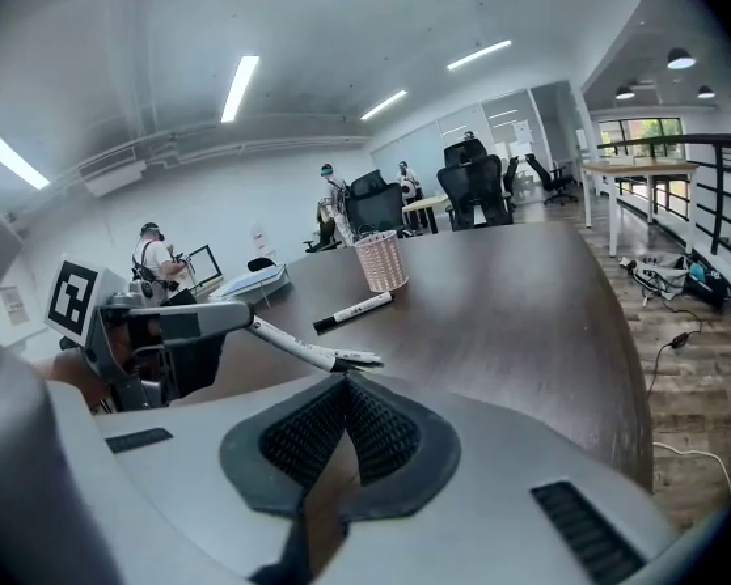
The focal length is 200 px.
**Find the depth of the black-and-white marker at pixel 353,310. Answer in m.**
0.3 metres

**how far behind the surface at 350,257, depth-wise, is the surface at 283,242? Answer in m.**
3.1 metres

**How far does the camera sit from the surface at 198,169? Answer in m.**
2.6 metres

**Any idea how far the black-and-white marker at pixel 353,310 is from the surface at 505,357? Answer in m.**
0.2 metres

